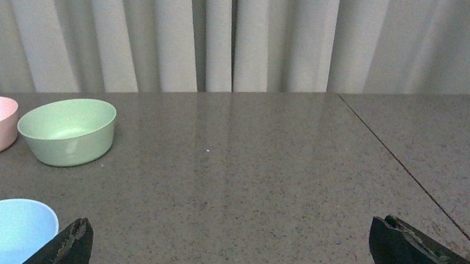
- Looking at this frame, how far are the fingertips from the green bowl seen at column 59, row 122?
A: 0.043 meters
B: 0.200 meters
C: 0.093 meters
D: 0.431 meters
- D
